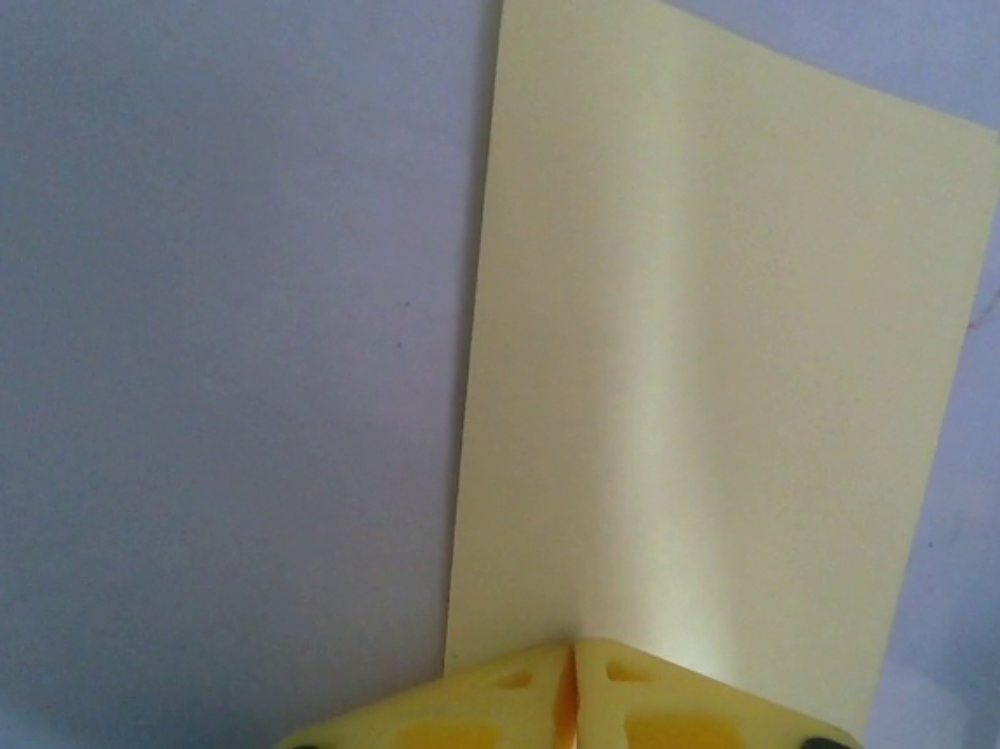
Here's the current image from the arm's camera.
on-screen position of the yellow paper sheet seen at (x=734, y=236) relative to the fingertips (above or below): above
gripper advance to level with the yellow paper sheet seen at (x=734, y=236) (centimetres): 2.1
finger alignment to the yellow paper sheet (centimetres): right 2.2 and up 5.5
